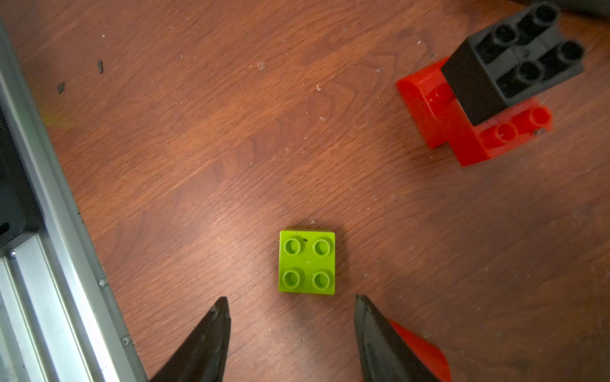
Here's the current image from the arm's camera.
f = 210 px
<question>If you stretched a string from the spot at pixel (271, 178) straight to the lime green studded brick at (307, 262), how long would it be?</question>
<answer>56 mm</answer>
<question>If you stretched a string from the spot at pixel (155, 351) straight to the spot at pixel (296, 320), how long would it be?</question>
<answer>96 mm</answer>
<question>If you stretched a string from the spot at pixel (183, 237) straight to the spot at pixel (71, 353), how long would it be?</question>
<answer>102 mm</answer>
